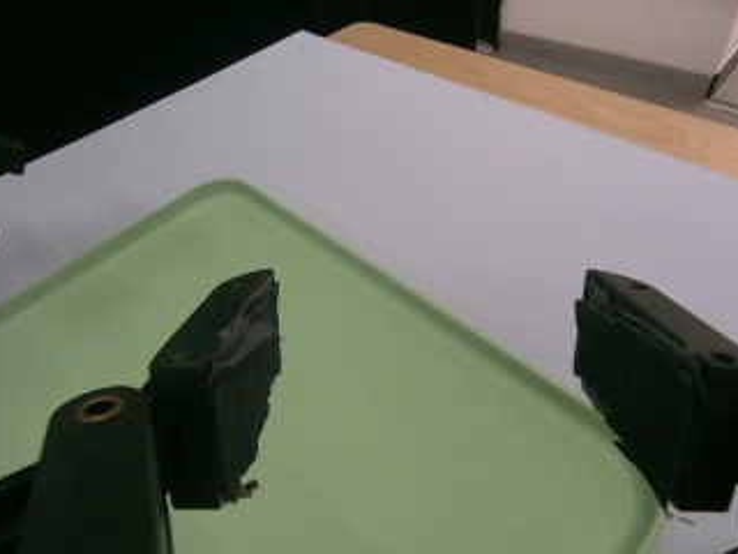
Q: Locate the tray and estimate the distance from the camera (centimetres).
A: <109, 324>, 34 cm
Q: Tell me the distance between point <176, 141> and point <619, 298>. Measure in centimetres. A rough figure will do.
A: Roughly 49 cm
